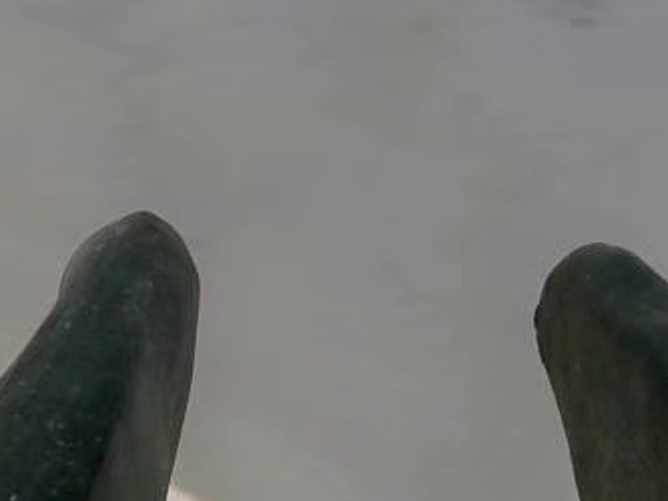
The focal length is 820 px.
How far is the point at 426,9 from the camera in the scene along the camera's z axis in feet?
1.27

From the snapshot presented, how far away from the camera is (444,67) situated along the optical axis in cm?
39.9

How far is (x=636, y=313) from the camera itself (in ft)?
0.27

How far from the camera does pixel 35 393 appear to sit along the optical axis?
6.4 cm

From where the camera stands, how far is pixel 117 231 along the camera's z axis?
92 millimetres

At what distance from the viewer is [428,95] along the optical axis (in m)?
0.41

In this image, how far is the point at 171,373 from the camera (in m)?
0.08

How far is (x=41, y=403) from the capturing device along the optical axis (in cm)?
6.3

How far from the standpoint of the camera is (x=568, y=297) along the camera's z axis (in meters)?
0.10
